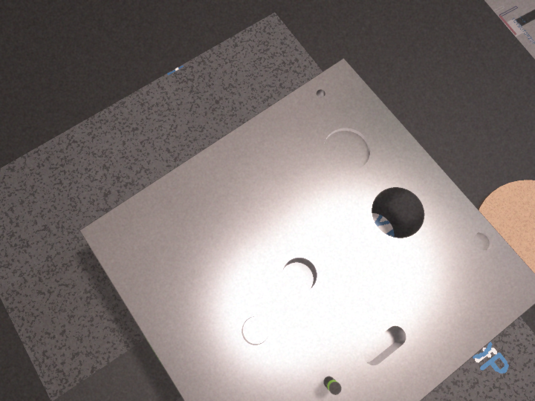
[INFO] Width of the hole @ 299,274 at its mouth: 2 cm
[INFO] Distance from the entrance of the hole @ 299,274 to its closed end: 2 cm
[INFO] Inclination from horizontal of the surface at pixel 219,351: 0 degrees
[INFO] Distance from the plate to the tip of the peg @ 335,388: 2 cm
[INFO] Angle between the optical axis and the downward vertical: 16 degrees
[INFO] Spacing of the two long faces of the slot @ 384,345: 1 cm
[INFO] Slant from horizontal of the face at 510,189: 0 degrees
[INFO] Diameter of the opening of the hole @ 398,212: 3 cm
